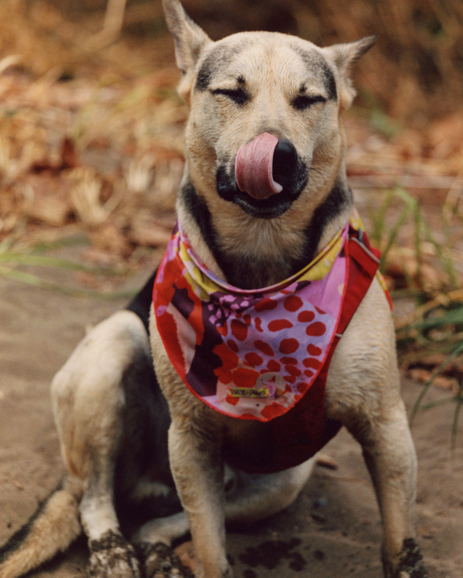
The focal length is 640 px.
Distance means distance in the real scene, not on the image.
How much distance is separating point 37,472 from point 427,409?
7.04ft

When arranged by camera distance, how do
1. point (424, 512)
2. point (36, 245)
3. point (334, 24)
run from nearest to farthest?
point (424, 512) → point (36, 245) → point (334, 24)

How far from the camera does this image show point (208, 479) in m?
2.43

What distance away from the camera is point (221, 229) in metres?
2.45

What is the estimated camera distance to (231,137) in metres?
2.21

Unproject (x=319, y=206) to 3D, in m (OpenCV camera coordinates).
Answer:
(0.32, -0.31, 2.39)

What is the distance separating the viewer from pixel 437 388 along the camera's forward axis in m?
3.88

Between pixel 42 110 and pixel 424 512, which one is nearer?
pixel 424 512

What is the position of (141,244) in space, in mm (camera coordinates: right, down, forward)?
(-772, -388, 5567)

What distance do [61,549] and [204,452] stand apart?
795 mm

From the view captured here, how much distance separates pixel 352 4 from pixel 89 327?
6.59m

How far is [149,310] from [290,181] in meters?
1.13

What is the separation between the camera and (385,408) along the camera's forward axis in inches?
89.5

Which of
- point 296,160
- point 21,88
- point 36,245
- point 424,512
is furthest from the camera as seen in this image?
point 21,88

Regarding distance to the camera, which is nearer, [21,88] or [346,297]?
[346,297]

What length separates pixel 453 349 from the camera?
383 centimetres

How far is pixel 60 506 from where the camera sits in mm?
2784

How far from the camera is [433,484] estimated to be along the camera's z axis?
318 centimetres

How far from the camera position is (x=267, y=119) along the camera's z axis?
2.15 m

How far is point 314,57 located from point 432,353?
2.13 meters

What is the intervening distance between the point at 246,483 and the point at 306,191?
4.66ft

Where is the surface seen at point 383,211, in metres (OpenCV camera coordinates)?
(1.03, -0.53, 4.36)

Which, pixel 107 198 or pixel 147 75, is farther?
pixel 147 75
